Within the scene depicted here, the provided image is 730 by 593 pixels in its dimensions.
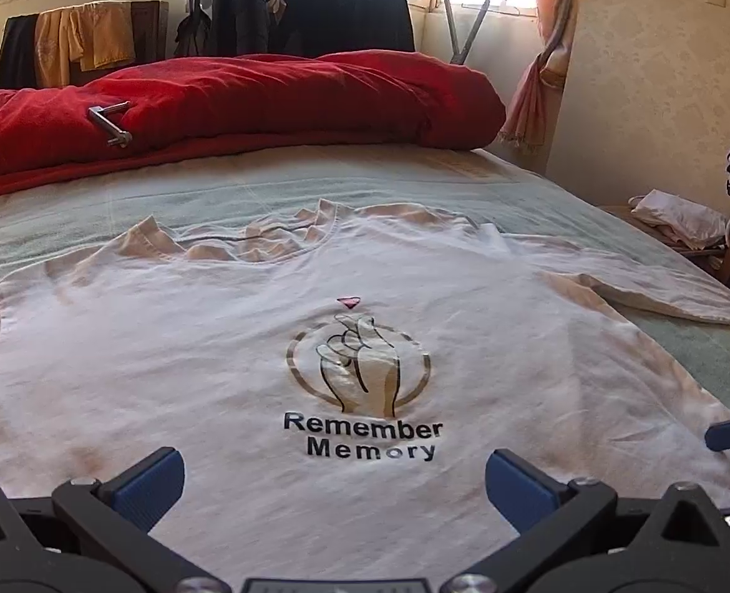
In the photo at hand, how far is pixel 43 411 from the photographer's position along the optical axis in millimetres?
184

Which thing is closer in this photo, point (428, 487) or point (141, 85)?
point (428, 487)

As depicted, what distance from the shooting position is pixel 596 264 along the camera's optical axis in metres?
0.47

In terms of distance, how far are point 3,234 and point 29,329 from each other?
0.751 ft

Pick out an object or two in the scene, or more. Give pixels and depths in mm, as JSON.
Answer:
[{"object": "white long-sleeved shirt", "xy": [215, 371], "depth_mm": 228}, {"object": "red quilt", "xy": [215, 103], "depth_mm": 635}]

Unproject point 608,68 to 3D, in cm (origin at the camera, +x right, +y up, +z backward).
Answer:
(97.4, 92.6, -151.3)

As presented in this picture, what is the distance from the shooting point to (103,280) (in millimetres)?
307

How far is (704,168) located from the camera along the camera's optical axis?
125.2 centimetres

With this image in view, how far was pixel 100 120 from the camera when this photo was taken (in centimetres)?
57.2

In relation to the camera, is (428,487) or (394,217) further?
(394,217)

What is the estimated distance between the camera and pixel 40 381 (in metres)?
0.20

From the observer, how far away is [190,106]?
24.33 inches

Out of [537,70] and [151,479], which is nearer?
[151,479]

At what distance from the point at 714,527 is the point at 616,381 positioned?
0.23 meters

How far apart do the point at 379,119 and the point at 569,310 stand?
0.58 m

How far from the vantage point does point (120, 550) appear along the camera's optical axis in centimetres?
6.1

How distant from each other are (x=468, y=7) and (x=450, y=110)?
1.81 m

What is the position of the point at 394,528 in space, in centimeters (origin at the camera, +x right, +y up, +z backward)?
(1.2, -8.9, -16.5)
